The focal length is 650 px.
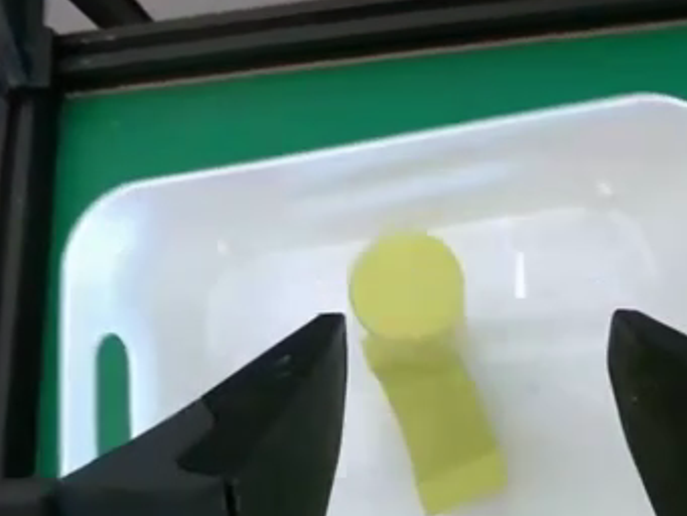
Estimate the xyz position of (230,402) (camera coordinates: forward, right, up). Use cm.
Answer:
(7.4, -1.2, -1.6)

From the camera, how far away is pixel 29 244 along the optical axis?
0.29 metres

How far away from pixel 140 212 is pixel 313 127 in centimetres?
9.4

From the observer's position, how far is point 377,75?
0.907 ft

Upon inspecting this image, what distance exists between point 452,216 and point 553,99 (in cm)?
6.6

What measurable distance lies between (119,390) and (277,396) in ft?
0.64

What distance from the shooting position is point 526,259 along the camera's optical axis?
24.8cm

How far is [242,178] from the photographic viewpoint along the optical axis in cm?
19.9

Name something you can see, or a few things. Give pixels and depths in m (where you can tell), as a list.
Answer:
- white tray [172,297]: 0.249 m
- lime bar [446,426]: 0.226 m
- lime cylinder [407,281]

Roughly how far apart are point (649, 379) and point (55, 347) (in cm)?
25.6

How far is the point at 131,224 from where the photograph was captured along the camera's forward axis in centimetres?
21.3

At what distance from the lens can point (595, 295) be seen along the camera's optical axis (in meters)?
0.24

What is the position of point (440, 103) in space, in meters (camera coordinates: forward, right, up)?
(0.267, 0.041, 0.064)

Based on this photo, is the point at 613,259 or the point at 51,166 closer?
the point at 613,259

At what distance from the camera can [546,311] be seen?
24.2 cm

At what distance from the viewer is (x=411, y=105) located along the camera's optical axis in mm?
270

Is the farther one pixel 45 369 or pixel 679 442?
pixel 45 369
